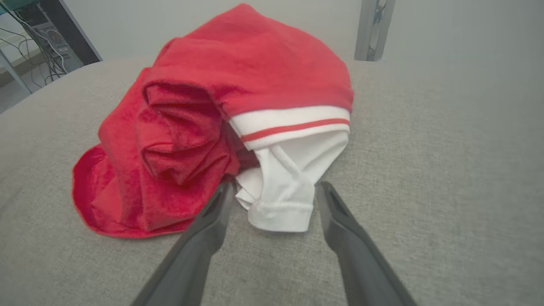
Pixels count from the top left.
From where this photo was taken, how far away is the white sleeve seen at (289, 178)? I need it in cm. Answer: 11.6
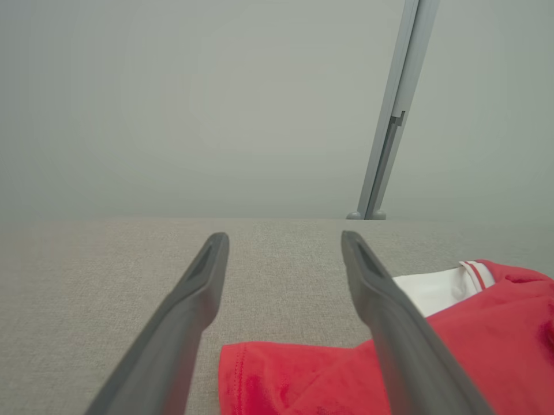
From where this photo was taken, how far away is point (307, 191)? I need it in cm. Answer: 70.0
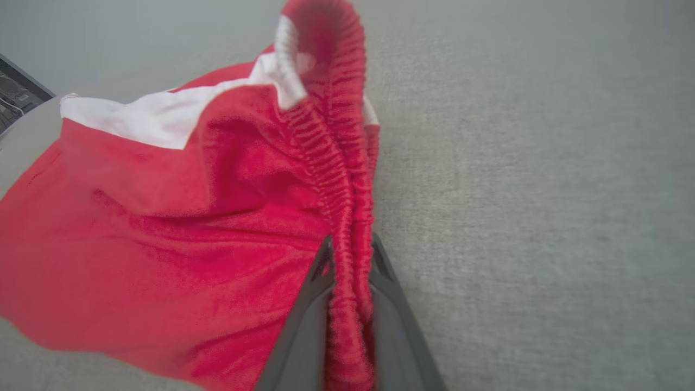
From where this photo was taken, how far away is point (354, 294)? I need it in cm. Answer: 7.6
